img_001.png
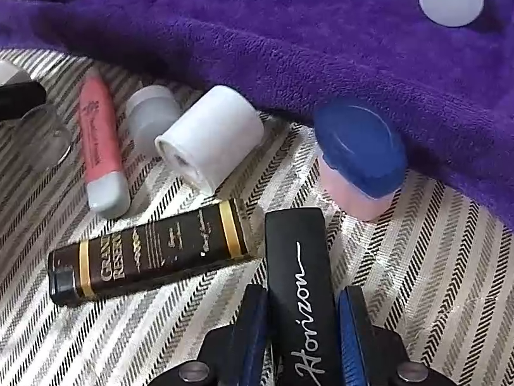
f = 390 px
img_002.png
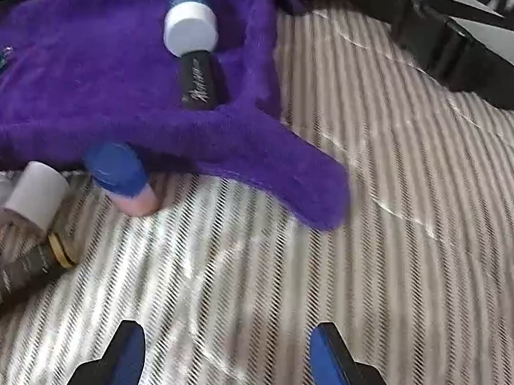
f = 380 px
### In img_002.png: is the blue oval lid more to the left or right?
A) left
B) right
A)

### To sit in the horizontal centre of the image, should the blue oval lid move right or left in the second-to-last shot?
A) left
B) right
A)

